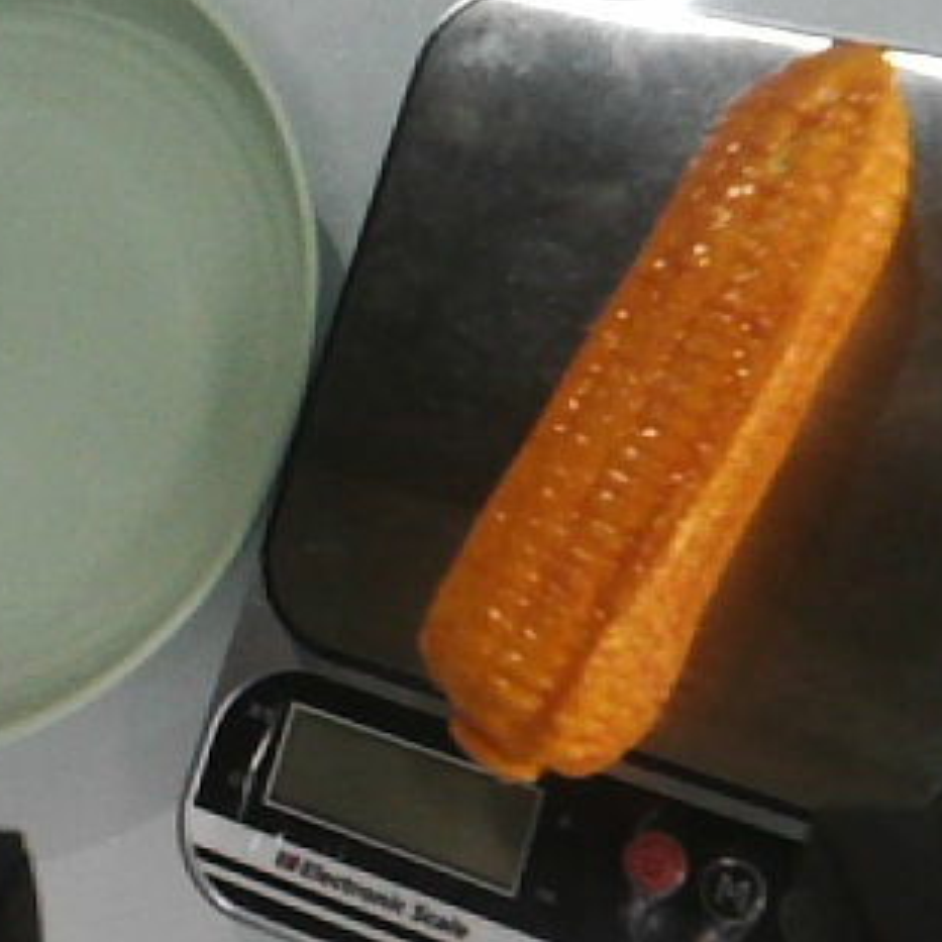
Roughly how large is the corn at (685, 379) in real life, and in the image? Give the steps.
True span ~ 13.5 cm
Edges: (490, 770), (852, 46)
Span in pixels = sqrt((852 - 490)**2 + (770 - 46)**2) = 809 px
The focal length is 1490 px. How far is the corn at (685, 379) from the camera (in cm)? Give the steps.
Depth = focal length * true span / span in pixels = 1490 * 13.5 / 809 = 24.9 cm
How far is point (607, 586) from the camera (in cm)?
23.7
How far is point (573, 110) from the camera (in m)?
0.294
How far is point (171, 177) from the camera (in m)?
0.348
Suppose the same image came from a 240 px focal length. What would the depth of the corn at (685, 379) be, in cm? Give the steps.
Depth = focal length * true span / span in pixels = 240 * 13.5 / 809 = 4.0 cm
